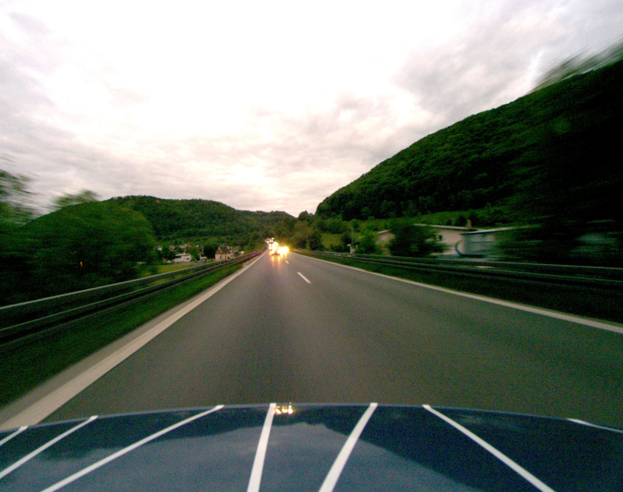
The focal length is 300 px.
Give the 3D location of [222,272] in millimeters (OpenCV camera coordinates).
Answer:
(-5542, 1662, 17713)

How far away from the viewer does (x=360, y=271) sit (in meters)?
20.6

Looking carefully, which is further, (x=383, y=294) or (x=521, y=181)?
(x=521, y=181)

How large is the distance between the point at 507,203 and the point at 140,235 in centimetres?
2119

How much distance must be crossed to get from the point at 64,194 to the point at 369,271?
21333mm

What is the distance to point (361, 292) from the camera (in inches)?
447

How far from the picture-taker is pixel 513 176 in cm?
1751

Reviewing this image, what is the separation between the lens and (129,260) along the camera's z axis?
2054 centimetres

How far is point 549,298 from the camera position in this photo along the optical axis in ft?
26.2

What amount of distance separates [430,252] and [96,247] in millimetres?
25004

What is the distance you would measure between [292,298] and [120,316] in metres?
5.38

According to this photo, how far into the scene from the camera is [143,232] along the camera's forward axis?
63.2ft

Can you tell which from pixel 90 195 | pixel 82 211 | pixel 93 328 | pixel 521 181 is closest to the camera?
pixel 93 328

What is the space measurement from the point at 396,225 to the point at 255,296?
1510cm

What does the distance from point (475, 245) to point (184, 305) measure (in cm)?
4124

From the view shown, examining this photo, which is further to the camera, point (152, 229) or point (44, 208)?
point (152, 229)

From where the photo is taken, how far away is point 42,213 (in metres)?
17.8

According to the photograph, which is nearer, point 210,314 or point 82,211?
point 210,314

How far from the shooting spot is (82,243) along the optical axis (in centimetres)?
1643

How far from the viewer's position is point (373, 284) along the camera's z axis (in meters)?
13.8

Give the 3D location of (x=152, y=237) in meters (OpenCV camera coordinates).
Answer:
(-12.48, -0.66, 22.00)

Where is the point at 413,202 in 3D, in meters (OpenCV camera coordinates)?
(7.56, -3.22, 23.94)

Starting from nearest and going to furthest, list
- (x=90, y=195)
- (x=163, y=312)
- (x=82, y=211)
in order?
1. (x=163, y=312)
2. (x=82, y=211)
3. (x=90, y=195)
